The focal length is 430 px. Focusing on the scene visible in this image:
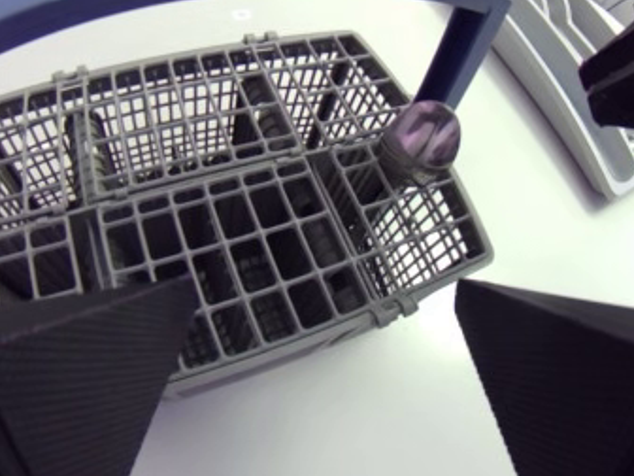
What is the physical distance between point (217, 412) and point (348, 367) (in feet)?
0.28

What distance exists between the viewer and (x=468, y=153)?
0.36 m

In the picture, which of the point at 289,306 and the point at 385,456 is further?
the point at 385,456

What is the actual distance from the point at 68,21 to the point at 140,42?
1.044ft

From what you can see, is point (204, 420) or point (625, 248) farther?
point (625, 248)

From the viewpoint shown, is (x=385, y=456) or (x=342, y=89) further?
(x=385, y=456)

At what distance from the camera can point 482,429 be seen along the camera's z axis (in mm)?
265

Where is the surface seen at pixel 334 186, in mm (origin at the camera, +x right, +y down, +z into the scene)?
(8, -22, 183)

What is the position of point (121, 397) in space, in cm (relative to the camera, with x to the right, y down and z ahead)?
(-3.8, 3.2, 7.3)

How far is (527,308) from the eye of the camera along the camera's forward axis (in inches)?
2.94

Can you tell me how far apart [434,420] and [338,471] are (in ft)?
0.24

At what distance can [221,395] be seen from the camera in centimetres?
24.2

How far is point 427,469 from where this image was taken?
0.25m

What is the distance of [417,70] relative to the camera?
399 millimetres

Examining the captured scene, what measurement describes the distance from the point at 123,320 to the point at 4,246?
103 millimetres

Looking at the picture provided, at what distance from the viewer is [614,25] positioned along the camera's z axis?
2.059 feet

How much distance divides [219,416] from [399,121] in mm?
192

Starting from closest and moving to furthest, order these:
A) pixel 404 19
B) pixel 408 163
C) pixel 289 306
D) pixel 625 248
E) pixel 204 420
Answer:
pixel 289 306
pixel 408 163
pixel 204 420
pixel 625 248
pixel 404 19

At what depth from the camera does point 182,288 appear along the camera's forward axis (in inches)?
4.02

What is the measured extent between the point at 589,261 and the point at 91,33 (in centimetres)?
52.1

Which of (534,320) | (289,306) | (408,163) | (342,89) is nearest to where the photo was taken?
(534,320)

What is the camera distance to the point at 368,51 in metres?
0.22

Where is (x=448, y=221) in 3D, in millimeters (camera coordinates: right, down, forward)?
(57, -6, 180)
